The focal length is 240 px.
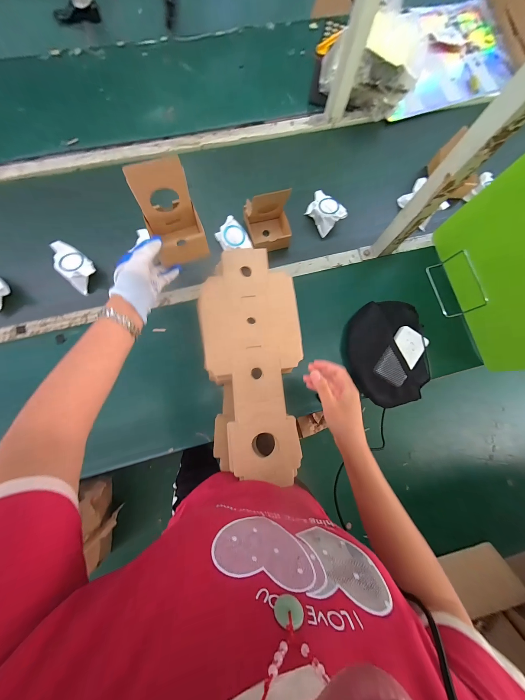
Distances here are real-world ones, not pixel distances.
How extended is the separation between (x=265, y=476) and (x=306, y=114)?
1.006 m

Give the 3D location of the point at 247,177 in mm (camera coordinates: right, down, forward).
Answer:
(-44, -499, 708)

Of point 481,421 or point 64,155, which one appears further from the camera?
point 481,421

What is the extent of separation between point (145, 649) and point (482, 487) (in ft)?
5.909

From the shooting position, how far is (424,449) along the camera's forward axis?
149.7cm

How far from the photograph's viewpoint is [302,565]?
9.16 inches

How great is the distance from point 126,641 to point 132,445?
19.43 inches

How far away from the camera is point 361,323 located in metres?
0.609

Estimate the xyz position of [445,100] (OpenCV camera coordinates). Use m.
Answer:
(0.624, -0.852, 0.836)

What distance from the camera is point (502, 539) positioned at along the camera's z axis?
1268 millimetres

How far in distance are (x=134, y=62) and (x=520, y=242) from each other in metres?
1.147

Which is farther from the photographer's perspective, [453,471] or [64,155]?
[453,471]

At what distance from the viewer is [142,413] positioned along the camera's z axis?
24.21 inches

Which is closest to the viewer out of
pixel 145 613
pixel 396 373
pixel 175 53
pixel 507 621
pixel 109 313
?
pixel 145 613

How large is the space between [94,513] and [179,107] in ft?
5.100

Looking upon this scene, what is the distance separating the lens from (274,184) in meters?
0.730

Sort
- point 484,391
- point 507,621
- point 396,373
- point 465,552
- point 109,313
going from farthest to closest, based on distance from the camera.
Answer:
point 484,391
point 465,552
point 507,621
point 396,373
point 109,313

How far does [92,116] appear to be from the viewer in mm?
745

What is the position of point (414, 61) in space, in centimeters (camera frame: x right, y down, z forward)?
(41.6, -78.7, 66.9)

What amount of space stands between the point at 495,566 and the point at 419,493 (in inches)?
17.75

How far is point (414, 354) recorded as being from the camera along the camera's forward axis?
57.9cm

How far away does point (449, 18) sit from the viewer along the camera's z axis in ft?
2.789

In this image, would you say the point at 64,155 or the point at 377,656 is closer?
the point at 377,656
